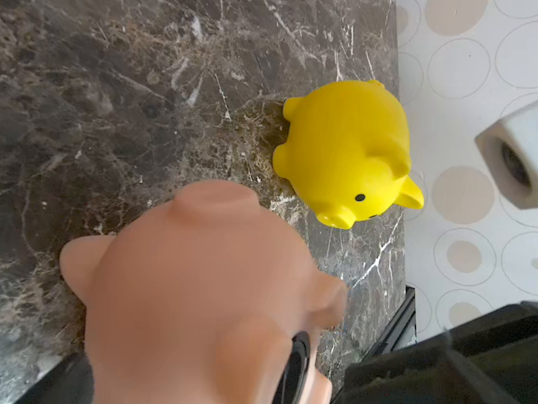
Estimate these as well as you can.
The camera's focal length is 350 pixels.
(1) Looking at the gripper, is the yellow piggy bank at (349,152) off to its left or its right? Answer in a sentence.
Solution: Relative to my fingers, the yellow piggy bank at (349,152) is on my right.
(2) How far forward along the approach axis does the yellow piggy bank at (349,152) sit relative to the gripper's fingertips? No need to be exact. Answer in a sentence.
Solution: For the fingertips to be even with the yellow piggy bank at (349,152), the arm must advance 17 centimeters.
